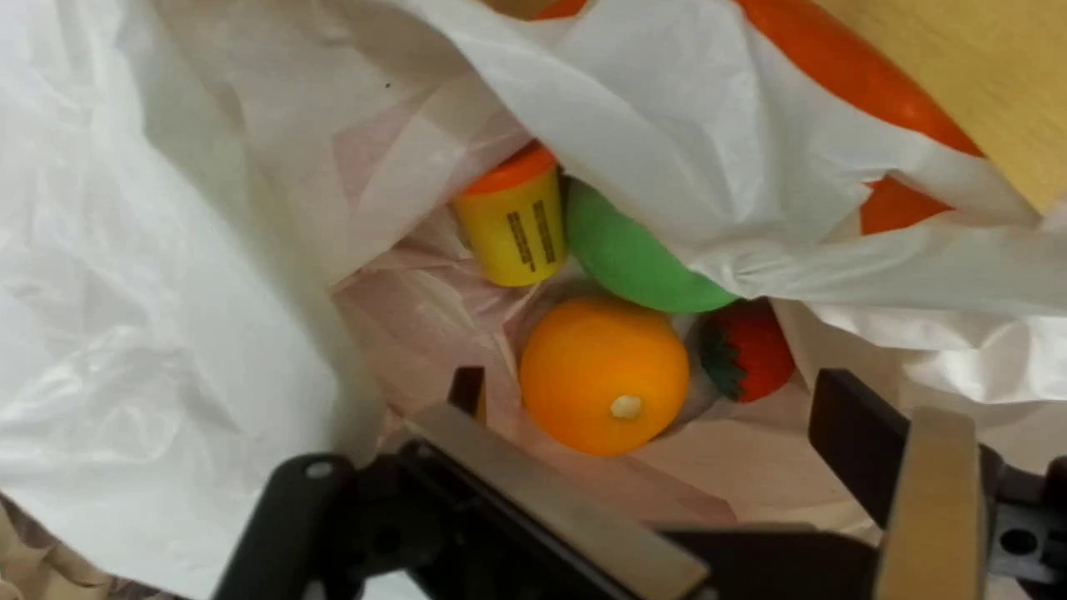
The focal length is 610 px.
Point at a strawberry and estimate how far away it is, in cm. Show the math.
Location: (754, 355)
Endpoints: (703, 369), (783, 335)
Size in the image = √((783 - 703)² + (369 - 335)²) = 87 px
Physical size ≈ 4.1 cm
Depth = focal length · physical size / size in the image = 610 · 4.1 / 87 = 28.7 cm
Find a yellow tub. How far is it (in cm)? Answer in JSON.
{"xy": [515, 224], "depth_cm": 21.9}
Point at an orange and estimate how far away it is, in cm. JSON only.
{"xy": [603, 375], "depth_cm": 24.9}
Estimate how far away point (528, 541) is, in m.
0.08
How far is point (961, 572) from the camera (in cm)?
7.6
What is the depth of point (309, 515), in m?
0.09
